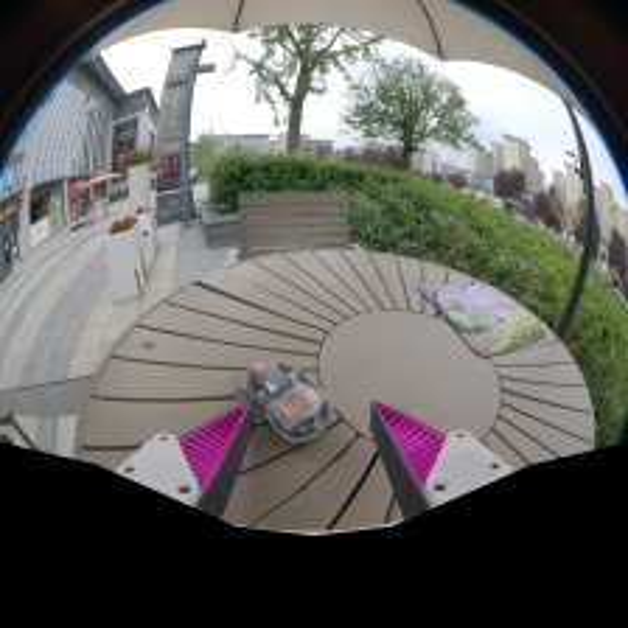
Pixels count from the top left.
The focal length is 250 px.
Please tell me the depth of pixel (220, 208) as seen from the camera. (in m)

3.096 m

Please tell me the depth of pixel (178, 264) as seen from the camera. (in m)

2.486 m

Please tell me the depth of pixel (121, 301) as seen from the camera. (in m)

1.765 m

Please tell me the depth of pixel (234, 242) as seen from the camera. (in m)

3.140 m

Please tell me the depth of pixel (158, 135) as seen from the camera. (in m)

3.298 m

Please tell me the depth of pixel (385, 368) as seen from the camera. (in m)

0.279 m

